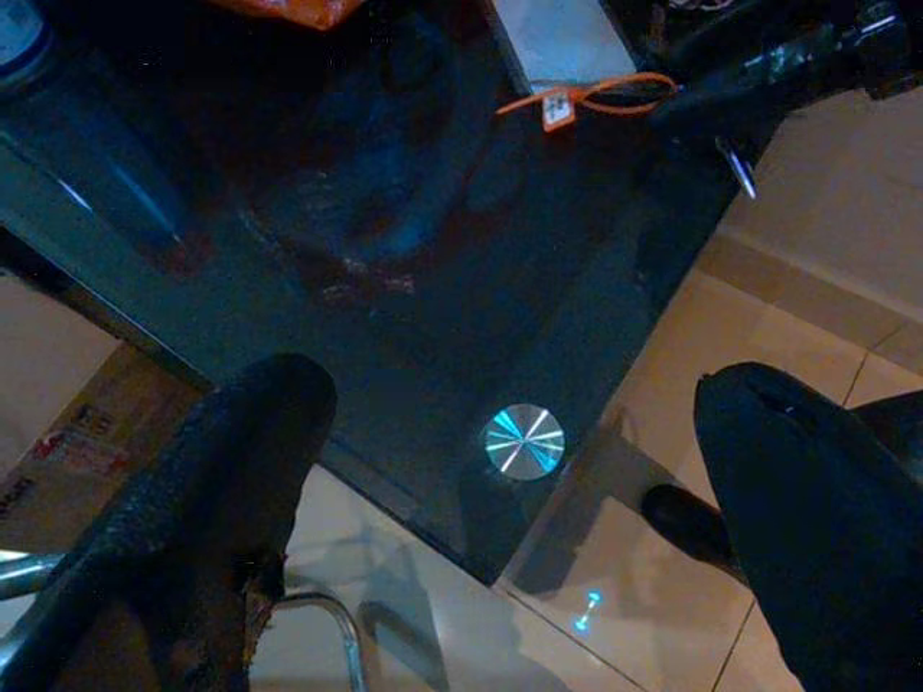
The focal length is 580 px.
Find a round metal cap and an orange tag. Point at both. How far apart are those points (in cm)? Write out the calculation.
Round metal cap: pixel (524, 438), depth ≈ 21.1 cm
Orange tag: pixel (558, 111), depth ≈ 25.9 cm
Offset in the image plane ≈ 14.1 cm
Depth offset = 25.9 - 21.1 = 4.8 cm
Total distance = √(offset in the image plane² + depth offset²) = √(14.1² + 4.8²) = 14.9 cm
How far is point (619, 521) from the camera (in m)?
0.740
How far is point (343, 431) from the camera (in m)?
0.219
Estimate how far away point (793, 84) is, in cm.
18.1
